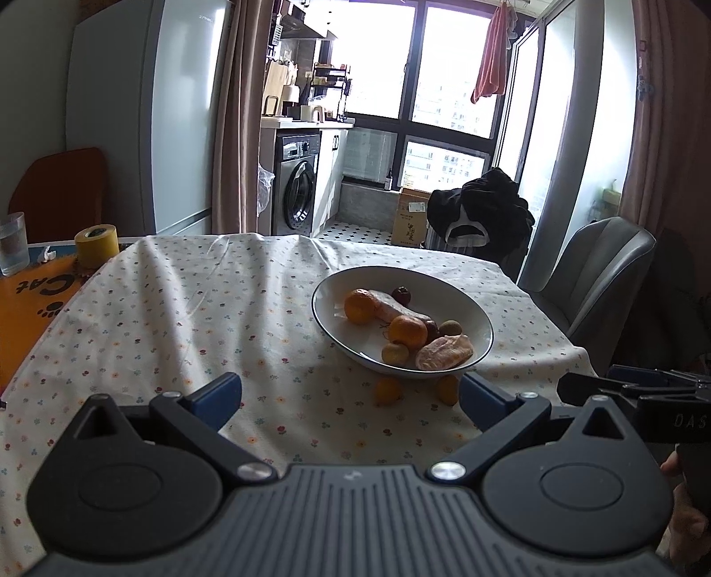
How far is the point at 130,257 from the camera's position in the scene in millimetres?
446

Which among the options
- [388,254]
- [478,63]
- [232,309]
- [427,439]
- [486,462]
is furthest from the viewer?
[478,63]

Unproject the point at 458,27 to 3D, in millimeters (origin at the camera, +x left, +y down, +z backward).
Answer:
(-913, -2269, -1983)

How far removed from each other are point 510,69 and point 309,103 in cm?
175.9

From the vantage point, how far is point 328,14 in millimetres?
1775

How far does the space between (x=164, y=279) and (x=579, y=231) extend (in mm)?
1391

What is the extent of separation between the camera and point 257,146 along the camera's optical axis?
124.6 cm

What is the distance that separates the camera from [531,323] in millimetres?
452

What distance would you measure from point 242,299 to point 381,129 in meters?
2.726

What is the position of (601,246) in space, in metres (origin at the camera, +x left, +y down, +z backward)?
(-0.938, -0.188, -0.966)

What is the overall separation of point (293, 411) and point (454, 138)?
9.319ft

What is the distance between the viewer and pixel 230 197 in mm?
1222

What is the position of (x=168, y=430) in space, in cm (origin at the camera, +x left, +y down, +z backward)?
(4.9, 3.6, -7.4)

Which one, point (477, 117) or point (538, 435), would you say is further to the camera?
point (477, 117)

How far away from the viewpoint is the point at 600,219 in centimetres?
108.4

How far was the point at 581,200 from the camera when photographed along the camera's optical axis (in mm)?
1094

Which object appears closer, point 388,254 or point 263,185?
point 388,254

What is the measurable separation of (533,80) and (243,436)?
2242 millimetres

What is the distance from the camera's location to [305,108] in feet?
6.017

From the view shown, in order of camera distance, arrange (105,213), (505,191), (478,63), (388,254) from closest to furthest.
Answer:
(388,254) < (105,213) < (505,191) < (478,63)

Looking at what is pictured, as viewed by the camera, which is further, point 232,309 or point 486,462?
point 232,309

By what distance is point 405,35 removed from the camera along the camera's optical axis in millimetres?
2175

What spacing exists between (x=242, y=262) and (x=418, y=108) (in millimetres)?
2638
